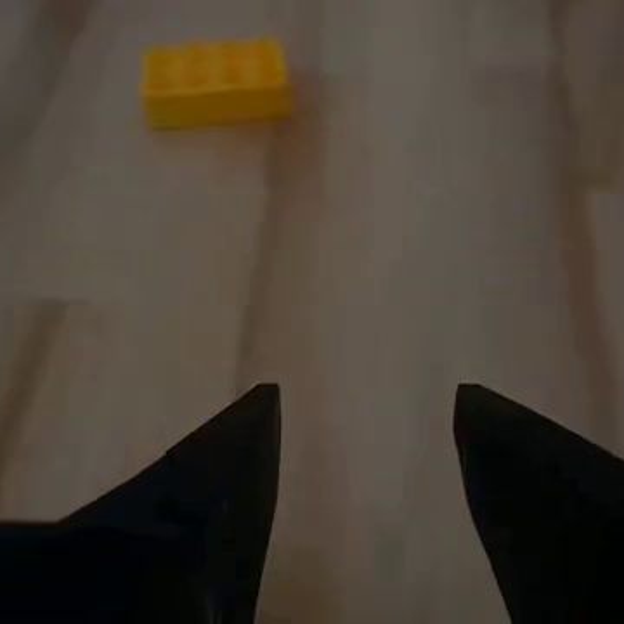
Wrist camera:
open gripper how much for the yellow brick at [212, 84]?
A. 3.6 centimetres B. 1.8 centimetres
A
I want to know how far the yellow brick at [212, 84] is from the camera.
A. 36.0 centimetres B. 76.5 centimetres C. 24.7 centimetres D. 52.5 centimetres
C
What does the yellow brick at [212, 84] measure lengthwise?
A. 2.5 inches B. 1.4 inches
A
